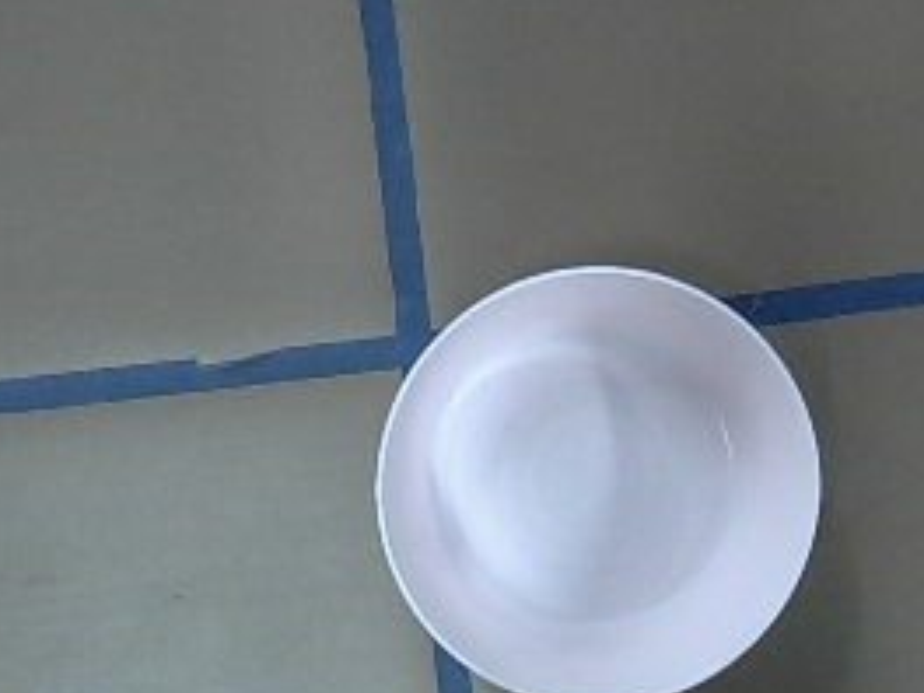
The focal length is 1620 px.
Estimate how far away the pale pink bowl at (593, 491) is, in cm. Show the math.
Actual span ~ 12.1 cm
Edges: (376, 488), (820, 488)
Span in the image = 820 - 376 = 444 px
Depth = focal length * actual span / span in the image = 1620 * 12.1 / 444 = 44.1 cm
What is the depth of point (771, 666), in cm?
48.8
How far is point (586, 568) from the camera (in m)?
0.483
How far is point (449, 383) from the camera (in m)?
0.458
